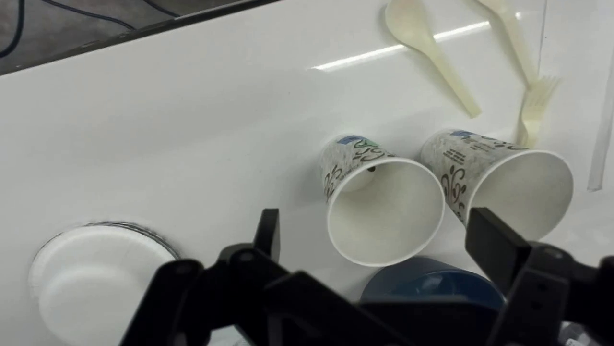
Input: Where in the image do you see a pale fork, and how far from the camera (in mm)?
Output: x=533, y=113, 362 mm
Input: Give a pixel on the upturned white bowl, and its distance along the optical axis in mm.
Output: x=96, y=283, 321 mm
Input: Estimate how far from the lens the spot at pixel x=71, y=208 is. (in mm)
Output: I'd estimate 334 mm.
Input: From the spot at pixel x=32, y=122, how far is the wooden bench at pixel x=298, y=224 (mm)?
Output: I can't spot any wooden bench.
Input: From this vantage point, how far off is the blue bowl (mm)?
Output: About 387 mm.
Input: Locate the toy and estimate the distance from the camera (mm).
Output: I don't see any toy in this image.
